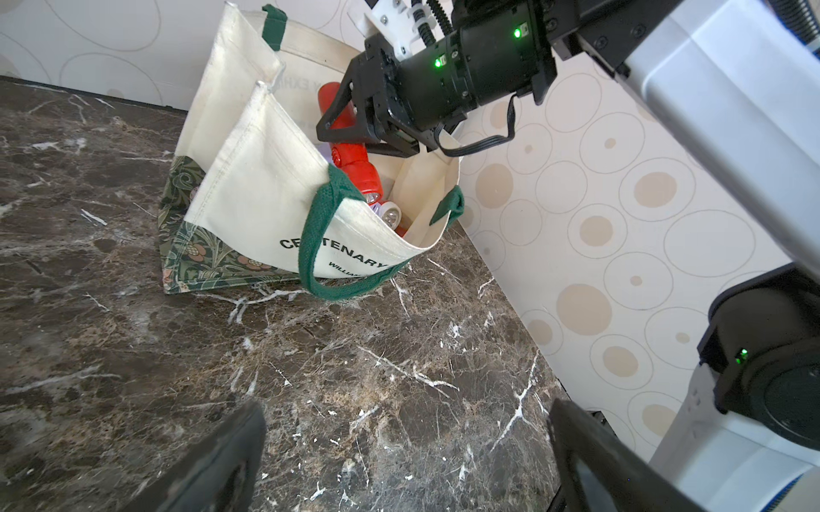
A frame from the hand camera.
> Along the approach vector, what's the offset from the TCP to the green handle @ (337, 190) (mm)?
137 millimeters forward.
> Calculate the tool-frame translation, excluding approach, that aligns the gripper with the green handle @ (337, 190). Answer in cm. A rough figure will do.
You'd move 5 centimeters left and 4 centimeters up.
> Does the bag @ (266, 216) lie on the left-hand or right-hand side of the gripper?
Left, that's it.
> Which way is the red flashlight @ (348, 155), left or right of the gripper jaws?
Looks like left.
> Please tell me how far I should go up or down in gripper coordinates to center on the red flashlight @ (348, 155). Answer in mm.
It's 42 millimeters up.
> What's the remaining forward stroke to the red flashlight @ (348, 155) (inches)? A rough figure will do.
9 inches in the pointing direction.
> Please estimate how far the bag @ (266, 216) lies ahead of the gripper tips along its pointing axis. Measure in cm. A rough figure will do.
I'd say 17 centimeters.
